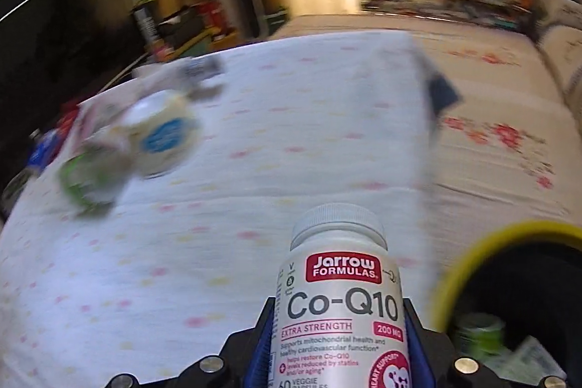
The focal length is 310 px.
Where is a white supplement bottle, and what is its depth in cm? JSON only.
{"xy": [341, 334], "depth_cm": 8.3}
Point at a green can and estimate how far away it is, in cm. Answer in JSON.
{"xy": [481, 334], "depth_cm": 29.4}
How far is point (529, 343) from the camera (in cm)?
29.7
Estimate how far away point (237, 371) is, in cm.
7.7
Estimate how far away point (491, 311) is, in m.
0.306
